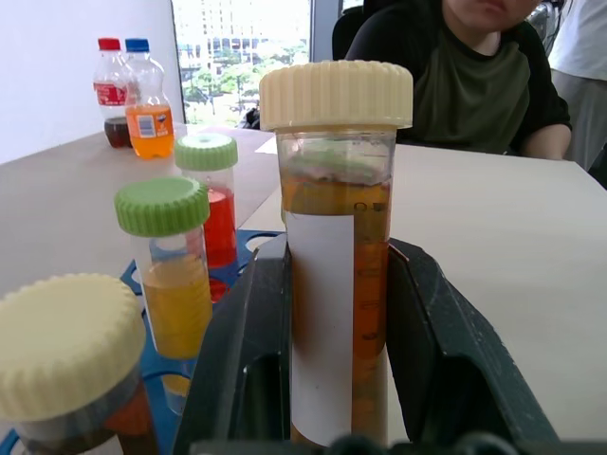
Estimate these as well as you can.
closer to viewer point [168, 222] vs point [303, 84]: point [303, 84]
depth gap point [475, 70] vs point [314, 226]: 71.1 cm
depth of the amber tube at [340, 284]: 7.8 cm
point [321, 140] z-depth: 7.4 cm
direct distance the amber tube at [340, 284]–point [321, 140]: 3.0 cm
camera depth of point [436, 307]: 6.6 cm
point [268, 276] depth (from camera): 7.3 cm
